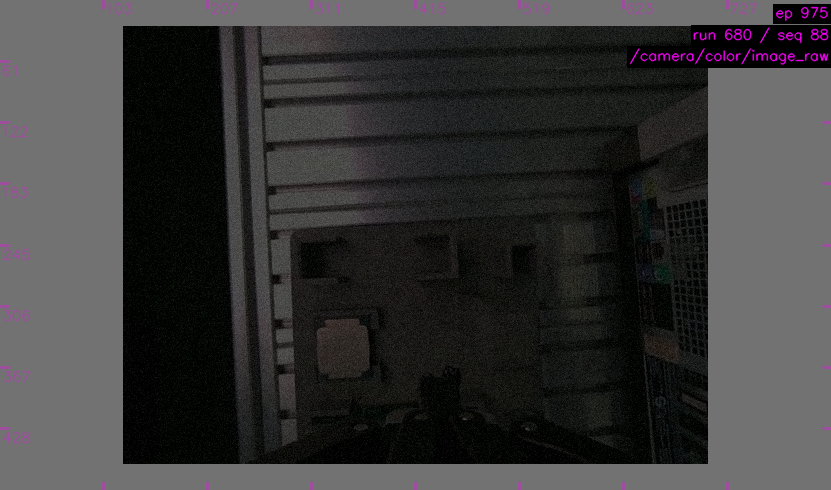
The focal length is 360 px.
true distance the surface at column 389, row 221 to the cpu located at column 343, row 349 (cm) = 11.8
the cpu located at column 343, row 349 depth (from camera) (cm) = 30.1
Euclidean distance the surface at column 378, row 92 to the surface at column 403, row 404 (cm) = 28.2
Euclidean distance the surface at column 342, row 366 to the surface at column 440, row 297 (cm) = 10.1
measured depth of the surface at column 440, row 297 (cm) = 32.1
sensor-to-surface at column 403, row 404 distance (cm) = 31.5
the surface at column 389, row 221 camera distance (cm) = 32.9
